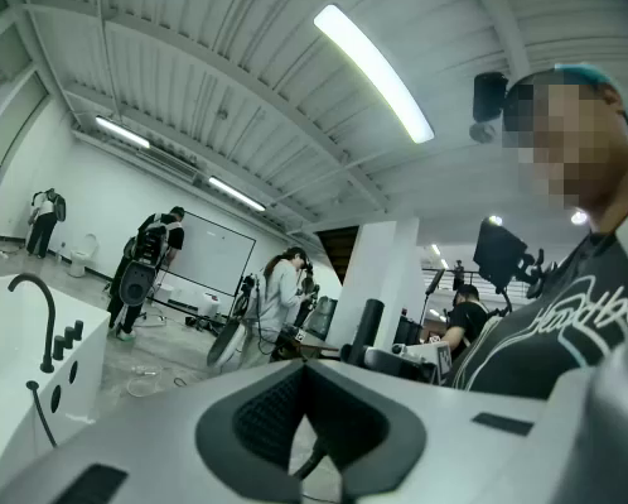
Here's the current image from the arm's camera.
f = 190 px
The distance between the camera and the point at (440, 226) comes out to 2.64 m.
The point at (240, 137) lies at roughly 2.25 m from the camera.
Of the point at (347, 91) and the point at (411, 254), the one farther from the camera is the point at (411, 254).
The range from the camera to the point at (201, 225) is 2.34 m.
In this image, the depth of the point at (194, 104) is roughly 1.77 m.
